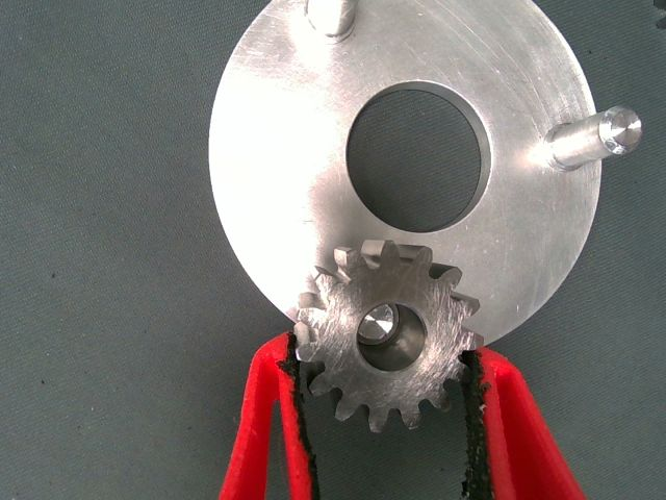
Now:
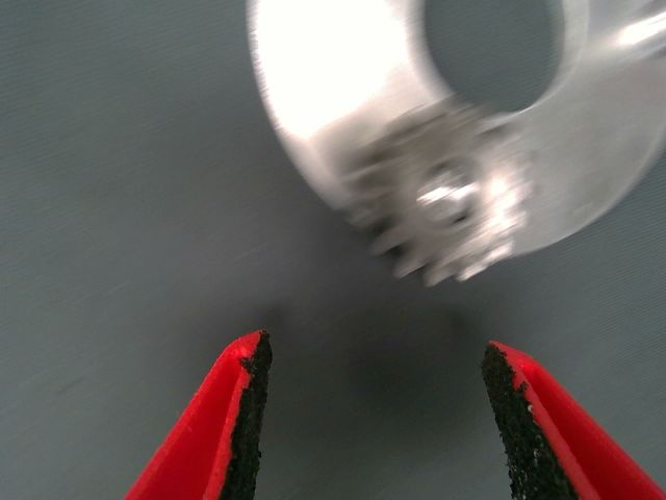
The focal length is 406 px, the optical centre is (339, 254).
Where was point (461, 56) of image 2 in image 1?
[392, 183]
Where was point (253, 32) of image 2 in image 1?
[206, 180]
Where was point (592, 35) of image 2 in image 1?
[506, 158]
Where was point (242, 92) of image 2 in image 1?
[199, 230]
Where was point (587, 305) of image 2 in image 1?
[537, 396]
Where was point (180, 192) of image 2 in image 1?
[146, 320]
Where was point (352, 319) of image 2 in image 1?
[308, 425]
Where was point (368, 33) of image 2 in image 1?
[305, 175]
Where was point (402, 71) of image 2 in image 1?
[336, 204]
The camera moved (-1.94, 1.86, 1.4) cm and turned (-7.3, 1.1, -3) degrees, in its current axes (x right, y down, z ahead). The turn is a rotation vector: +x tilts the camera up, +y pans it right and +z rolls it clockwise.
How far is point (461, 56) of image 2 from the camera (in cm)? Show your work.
Same point in image 1: (392, 183)
Lens distortion: small
With the camera's turn undone = (392, 183) rotated by (7.3, -1.1, 3) degrees = (391, 131)
Shift in y = 131 - 56 = 75 px
Pixels from centre = 131 - 254 = -123 px
Depth = (focal length * move down - pixels from centre * move ahead) / shift = (406 * 1.86 - (-123) * 1.4) / 75 = (755.16 - (-172.2)) / 75 = 927.36 / 75 = 12.4 cm
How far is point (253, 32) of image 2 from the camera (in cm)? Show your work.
Same point in image 1: (206, 180)
Lens distortion: small
With the camera's turn undone = (206, 180) rotated by (7.3, -1.1, 3) degrees = (198, 117)
Shift in y = 117 - 32 = 85 px
Pixels from centre = 117 - 254 = -137 px
Depth = (focal length * move down - pixels from centre * move ahead) / shift = (406 * 1.86 - (-137) * 1.4) / 85 = (755.16 - (-191.8)) / 85 = 946.96 / 85 = 11.1 cm
